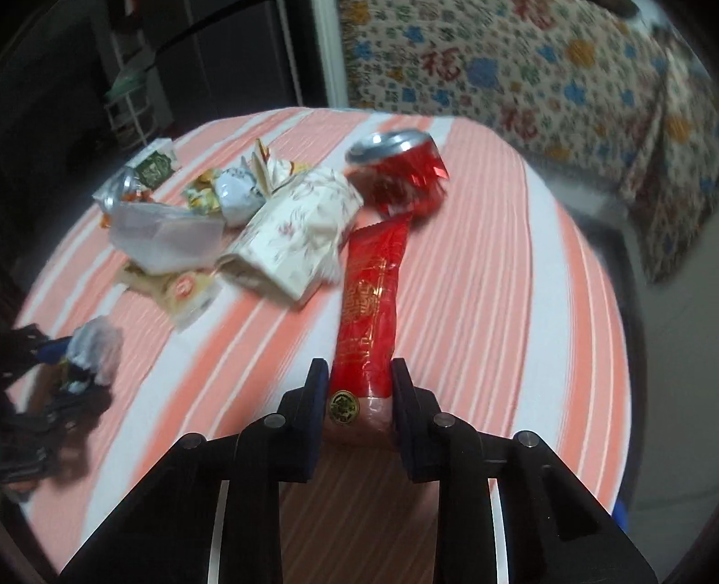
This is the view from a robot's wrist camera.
I'd like the distance from the camera to point (309,219). [mm] Roughly is fine. Just the number. -> 137
What is the depth value of point (228,310)? [mm] Roughly is fine. Just the number. -> 144
Please tell me the depth of point (351,331) as seen from the camera. [mm] Roughly is fine. Just the number. -> 117
How much distance separates the camera from point (458,503)? [mm] Roughly is fine. Just the number. -> 46
